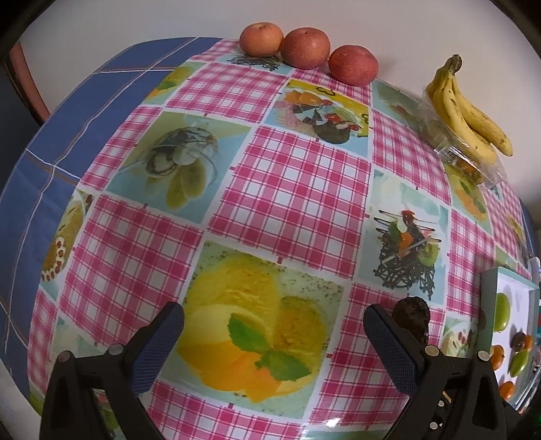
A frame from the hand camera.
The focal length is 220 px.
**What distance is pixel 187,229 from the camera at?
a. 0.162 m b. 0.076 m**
a.

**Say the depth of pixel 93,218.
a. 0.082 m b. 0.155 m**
b.

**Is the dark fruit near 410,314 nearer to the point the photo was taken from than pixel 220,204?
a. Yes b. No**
a.

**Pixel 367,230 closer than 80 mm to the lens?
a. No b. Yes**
a.

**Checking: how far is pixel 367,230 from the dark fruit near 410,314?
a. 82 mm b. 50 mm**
a.

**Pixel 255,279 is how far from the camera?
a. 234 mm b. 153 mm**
b.

